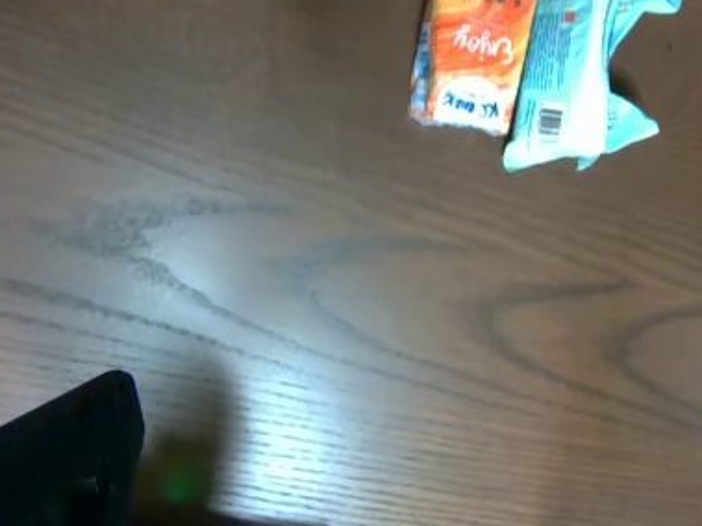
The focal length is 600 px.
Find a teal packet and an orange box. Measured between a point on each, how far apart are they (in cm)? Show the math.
Teal packet: at (576, 121), depth ~ 31.4 cm
Orange box: at (473, 34), depth ~ 29.7 cm
Gap across the image ~ 6.9 cm
Depth gap = 31.4 - 29.7 = 1.7 cm
Straight-line distance = sqrt(gap across the image**2 + depth gap**2) = sqrt(6.9**2 + 1.7**2) = 7.1 cm
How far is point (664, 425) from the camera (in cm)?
40.3
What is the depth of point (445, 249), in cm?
34.8
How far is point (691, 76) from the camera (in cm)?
36.5
